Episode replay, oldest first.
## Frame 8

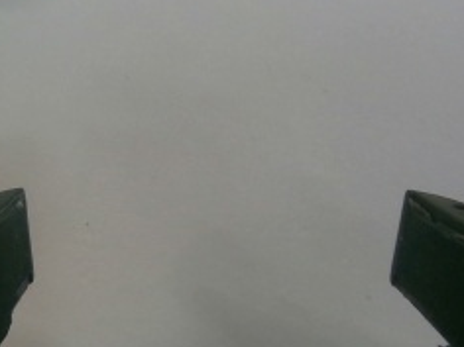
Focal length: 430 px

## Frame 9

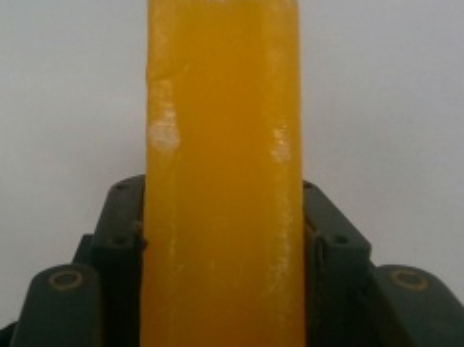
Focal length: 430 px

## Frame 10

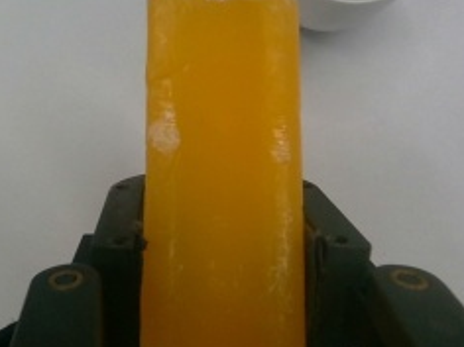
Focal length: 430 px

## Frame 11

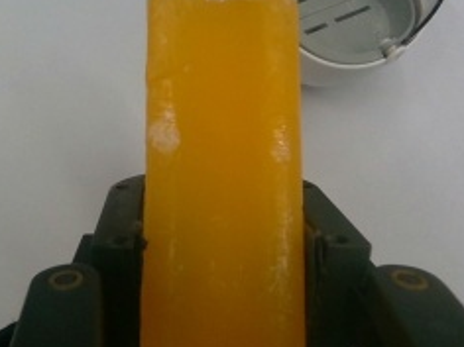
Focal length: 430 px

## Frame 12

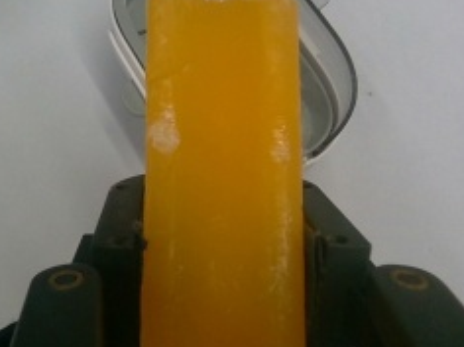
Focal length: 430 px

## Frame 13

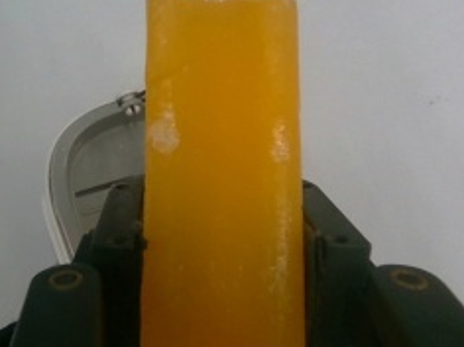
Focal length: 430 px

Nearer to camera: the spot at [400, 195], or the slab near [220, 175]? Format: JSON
{"estimate": "slab near [220, 175]"}

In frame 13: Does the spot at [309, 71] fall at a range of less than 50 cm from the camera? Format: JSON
{"estimate": true}

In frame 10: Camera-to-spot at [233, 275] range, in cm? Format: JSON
{"estimate_cm": 7.8}

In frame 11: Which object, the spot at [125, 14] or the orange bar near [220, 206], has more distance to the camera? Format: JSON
{"estimate": "spot at [125, 14]"}

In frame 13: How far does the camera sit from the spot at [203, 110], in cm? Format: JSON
{"estimate_cm": 8.0}

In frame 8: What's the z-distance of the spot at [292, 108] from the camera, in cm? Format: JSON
{"estimate_cm": 19.6}

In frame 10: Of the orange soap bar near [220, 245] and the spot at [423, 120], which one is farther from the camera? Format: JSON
{"estimate": "spot at [423, 120]"}

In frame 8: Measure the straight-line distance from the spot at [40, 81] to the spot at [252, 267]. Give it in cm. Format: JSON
{"estimate_cm": 13.0}

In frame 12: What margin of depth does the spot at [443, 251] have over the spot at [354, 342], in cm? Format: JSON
{"estimate_cm": 16.1}

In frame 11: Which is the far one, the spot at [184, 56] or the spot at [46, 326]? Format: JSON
{"estimate": "spot at [184, 56]"}

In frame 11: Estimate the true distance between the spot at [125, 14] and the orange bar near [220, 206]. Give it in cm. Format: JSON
{"estimate_cm": 19.5}

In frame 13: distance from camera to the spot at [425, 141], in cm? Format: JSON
{"estimate_cm": 23.8}

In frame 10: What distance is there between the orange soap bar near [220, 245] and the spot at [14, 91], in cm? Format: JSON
{"estimate_cm": 19.8}

